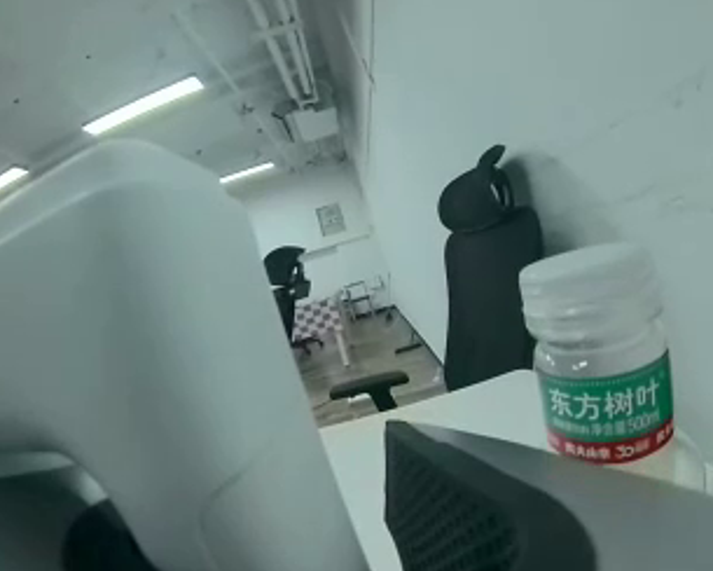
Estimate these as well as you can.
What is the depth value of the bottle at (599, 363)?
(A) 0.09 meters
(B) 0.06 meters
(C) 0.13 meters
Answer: (A) 0.09 meters
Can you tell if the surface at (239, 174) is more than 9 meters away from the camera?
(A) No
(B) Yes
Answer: (A) No
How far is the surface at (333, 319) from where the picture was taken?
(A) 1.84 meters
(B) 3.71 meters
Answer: (B) 3.71 meters
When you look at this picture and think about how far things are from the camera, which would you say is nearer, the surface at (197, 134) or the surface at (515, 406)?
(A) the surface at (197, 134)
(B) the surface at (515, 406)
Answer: (B) the surface at (515, 406)
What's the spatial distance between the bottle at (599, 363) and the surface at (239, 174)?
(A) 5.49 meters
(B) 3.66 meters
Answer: (A) 5.49 meters
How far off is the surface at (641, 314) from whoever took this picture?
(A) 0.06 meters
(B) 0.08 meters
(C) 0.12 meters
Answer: (B) 0.08 meters
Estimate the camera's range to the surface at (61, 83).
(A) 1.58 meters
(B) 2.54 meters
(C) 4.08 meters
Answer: (B) 2.54 meters
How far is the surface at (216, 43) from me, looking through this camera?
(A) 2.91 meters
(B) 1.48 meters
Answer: (A) 2.91 meters
